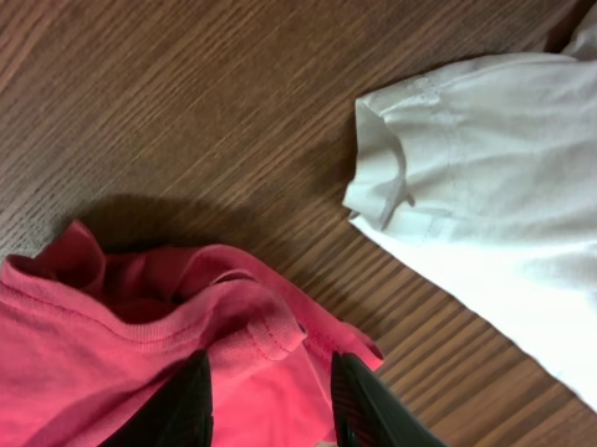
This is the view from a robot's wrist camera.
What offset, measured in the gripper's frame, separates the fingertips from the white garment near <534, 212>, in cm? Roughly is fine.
Move the gripper 9 centimeters right, 1 centimeter up and 7 centimeters forward.
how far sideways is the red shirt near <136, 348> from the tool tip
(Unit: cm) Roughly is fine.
5 centimeters left.
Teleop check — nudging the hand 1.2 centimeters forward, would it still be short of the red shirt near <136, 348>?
Yes
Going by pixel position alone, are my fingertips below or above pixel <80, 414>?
In the shot, the fingertips are above pixel <80, 414>.
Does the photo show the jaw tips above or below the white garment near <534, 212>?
In the photo, the jaw tips are below the white garment near <534, 212>.
